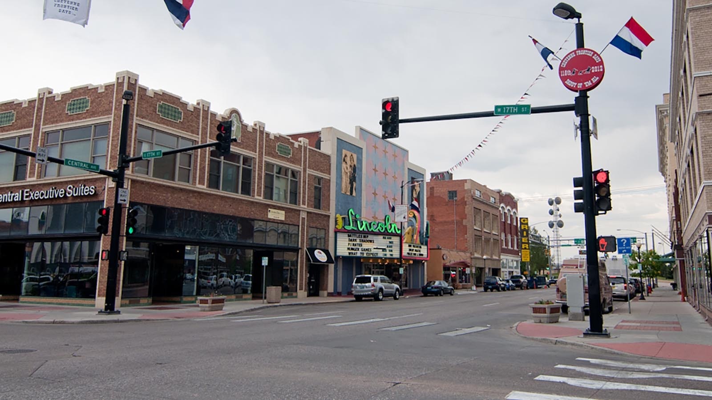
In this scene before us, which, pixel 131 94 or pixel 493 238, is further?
pixel 493 238

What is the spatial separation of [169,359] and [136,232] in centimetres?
1687

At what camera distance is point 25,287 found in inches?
1061

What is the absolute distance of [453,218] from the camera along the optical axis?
2798 inches

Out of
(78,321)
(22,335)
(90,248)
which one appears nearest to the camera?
(22,335)

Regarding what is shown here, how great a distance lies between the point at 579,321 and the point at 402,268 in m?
23.3

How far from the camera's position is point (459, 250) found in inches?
2697

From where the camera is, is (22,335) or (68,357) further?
(22,335)

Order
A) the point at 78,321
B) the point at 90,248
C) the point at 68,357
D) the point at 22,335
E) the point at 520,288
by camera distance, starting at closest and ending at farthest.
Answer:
the point at 68,357 < the point at 22,335 < the point at 78,321 < the point at 90,248 < the point at 520,288

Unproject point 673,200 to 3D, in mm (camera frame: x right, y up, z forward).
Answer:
(25707, 0, 44375)

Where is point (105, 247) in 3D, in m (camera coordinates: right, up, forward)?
(-11.19, -2.11, 24.47)

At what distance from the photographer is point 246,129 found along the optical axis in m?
32.1

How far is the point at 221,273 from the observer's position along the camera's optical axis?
29906mm

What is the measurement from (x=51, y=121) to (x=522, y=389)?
1067 inches

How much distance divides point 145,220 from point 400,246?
22.3 meters

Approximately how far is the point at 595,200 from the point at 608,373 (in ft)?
20.5

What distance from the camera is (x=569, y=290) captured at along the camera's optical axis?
1959 centimetres

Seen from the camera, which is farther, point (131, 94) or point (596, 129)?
point (131, 94)

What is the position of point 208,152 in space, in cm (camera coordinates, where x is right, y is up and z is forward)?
(-795, 257, 2955)

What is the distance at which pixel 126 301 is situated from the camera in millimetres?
24828

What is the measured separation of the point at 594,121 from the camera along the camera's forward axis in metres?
14.4

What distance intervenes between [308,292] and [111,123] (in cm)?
1749

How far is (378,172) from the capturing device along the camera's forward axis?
4525 centimetres
